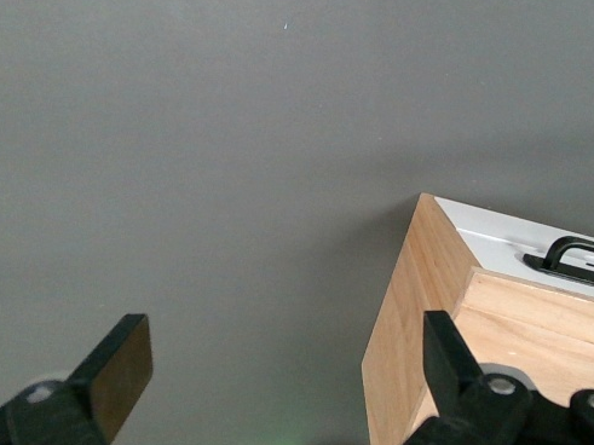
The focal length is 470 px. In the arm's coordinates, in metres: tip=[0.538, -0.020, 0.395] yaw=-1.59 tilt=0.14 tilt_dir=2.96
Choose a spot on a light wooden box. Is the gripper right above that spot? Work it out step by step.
Light wooden box: at (574, 336)
Going straight down, the gripper lands at: (317, 143)
Gap right in the image ≈ 0.213 m
Gap up in the image ≈ -0.127 m
Image right, in the arm's axes = (cos(yaw), sin(yaw)) = (cos(-1.59), sin(-1.59)) = (-0.019, -1.000)
Image up, in the arm's axes = (-sin(yaw), cos(yaw)) = (1.000, -0.019)
Move = gap right * image right + gap up * image up = 0.213 * (-0.019, -1.000) + (-0.127) * (1.000, -0.019) = (-0.131, -0.211) m
New position = tip + move = (0.538, -0.020) + (-0.131, -0.211) = (0.407, -0.231) m
Distance to move = sqrt((-0.131)^2 + (-0.211)^2) = 0.248 m
Lined up (within 0.02 m)? 0.248 >= 0.02, so no
